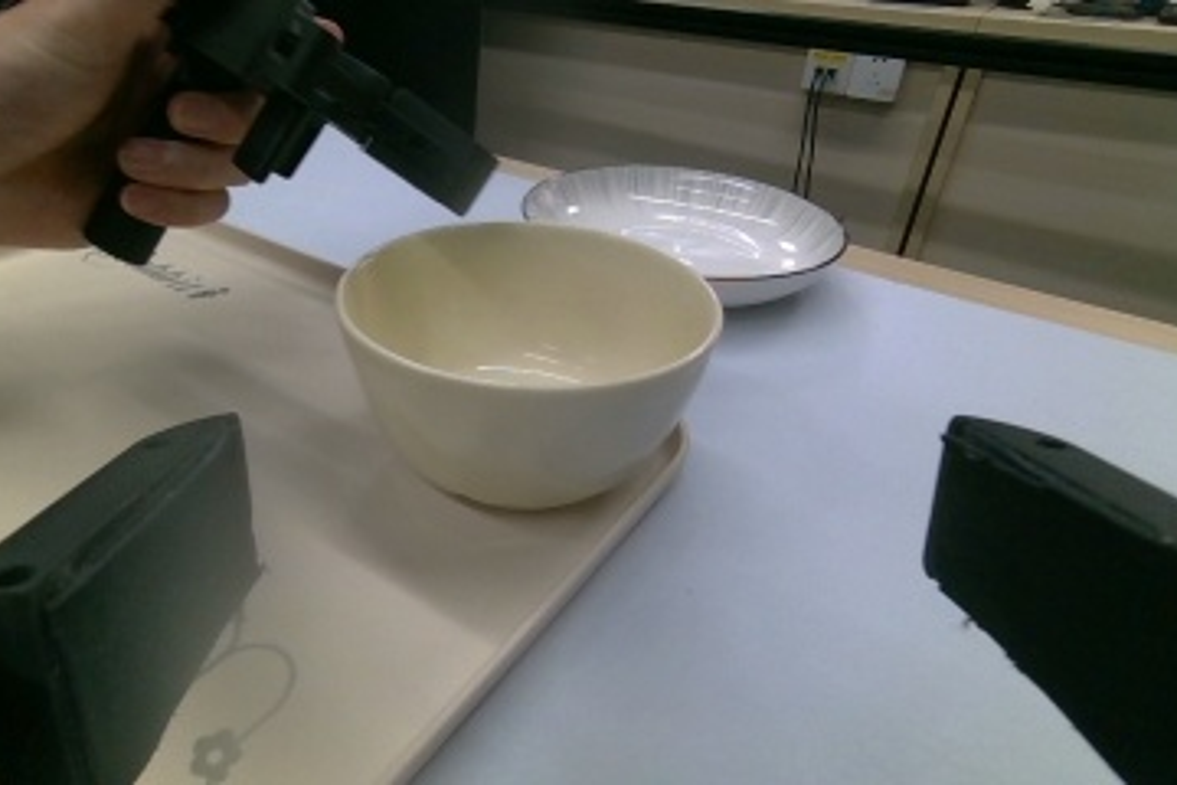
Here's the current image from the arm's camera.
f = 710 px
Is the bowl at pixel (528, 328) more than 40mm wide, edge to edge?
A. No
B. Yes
B

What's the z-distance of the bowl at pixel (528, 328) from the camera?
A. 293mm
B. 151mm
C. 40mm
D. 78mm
A

